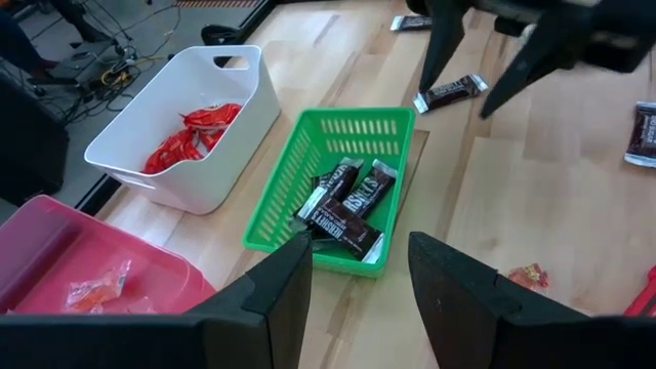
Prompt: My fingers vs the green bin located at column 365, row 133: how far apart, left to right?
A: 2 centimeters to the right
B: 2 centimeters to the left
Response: A: 2 centimeters to the right

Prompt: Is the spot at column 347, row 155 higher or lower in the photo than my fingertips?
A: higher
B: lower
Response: A: higher

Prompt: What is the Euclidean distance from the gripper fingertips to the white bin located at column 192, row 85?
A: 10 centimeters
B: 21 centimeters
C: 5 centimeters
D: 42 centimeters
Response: D: 42 centimeters

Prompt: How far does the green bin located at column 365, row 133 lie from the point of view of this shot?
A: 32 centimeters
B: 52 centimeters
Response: A: 32 centimeters

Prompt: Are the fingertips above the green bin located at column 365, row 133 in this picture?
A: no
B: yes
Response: A: no

